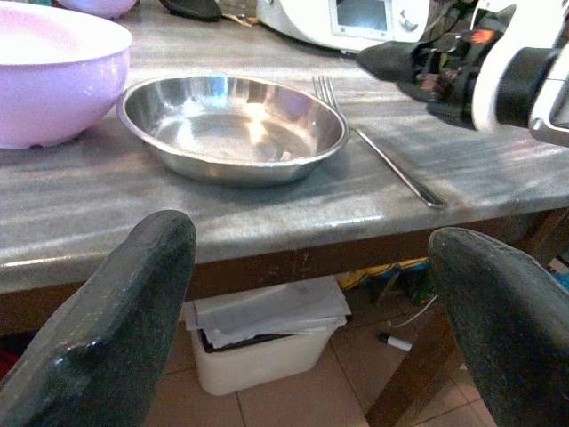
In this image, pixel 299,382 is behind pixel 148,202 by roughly 27 inches.
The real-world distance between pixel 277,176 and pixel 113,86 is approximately 4 inches.
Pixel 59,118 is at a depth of 8 inches.
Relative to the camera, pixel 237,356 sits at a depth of 30 inches.
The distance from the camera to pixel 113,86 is 8 inches.
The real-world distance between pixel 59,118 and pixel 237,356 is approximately 26 inches.
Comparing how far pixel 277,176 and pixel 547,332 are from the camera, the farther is pixel 277,176.
